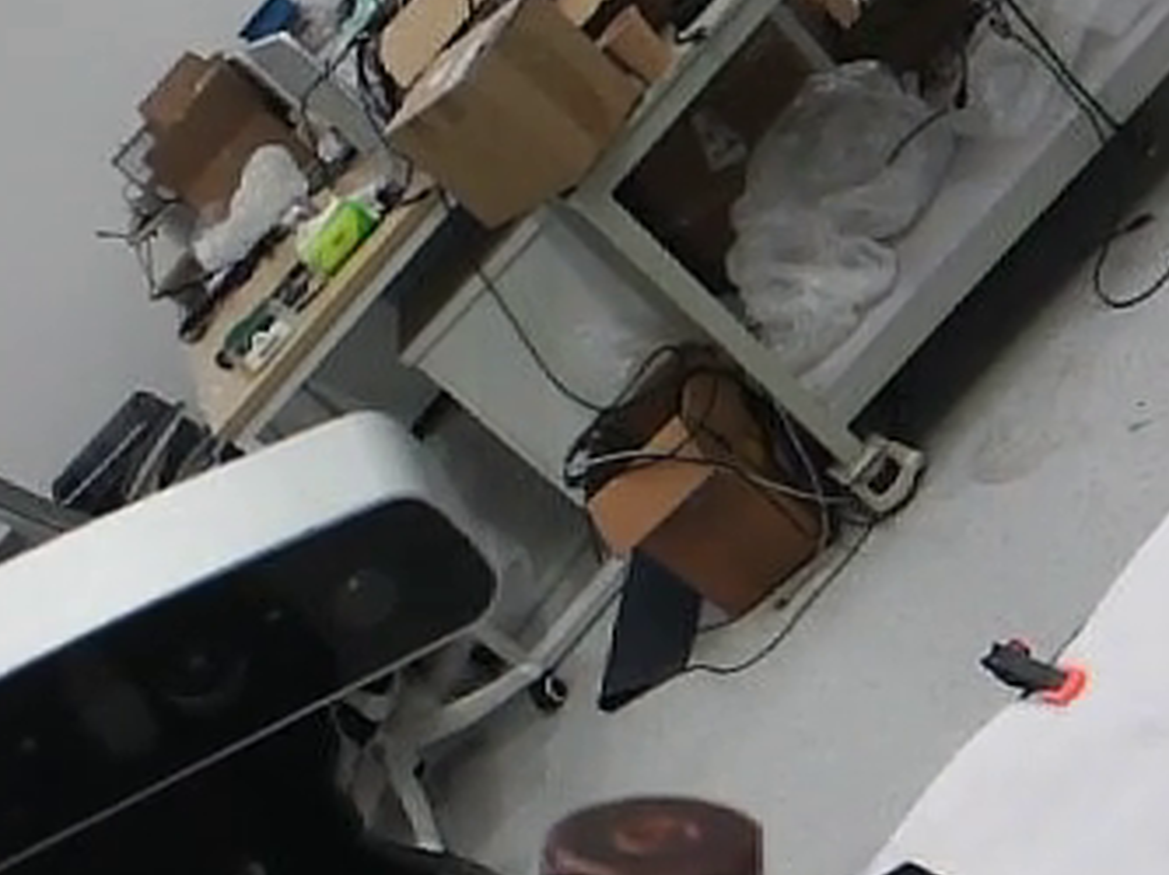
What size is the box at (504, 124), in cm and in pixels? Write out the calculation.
Physical size ≈ 26.1 cm
Opposite edges: (446, 186), (586, 39)
Size in the image = sqrt((586 - 446)^2 + (186 - 39)^2) = 203 px
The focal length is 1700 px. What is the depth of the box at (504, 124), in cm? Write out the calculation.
Distance from the camera = focal length * physical size / size in the image = 1700 * 26.1 / 203 = 218.6 cm
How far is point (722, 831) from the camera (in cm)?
10.4
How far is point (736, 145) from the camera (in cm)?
257.6
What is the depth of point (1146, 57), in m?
2.234
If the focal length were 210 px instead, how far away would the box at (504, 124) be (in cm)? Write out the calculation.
Distance from the camera = focal length * physical size / size in the image = 210 * 26.1 / 203 = 27.0 cm
